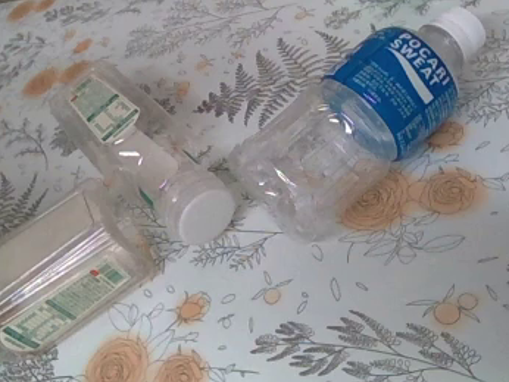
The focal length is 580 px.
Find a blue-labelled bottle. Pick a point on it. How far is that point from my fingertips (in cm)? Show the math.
Where the fingertips would meet: at (241, 347), depth ≈ 9.3 cm
Blue-labelled bottle: at (369, 107), depth ≈ 29.1 cm
Ahead = object depth - fingertip depth = 29.1 - 9.3 = 19.8 cm
Right of the fingertips ≈ 6.8 cm
Down from the fingertips ≈ -4.6 cm
Straight-line distance = √(ahead² + right² + down²) = √(19.8² + 6.8² + (-4.6)²) = 21.4 cm
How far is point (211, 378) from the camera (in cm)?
29.1
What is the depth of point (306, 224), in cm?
30.2
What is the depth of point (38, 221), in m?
0.336
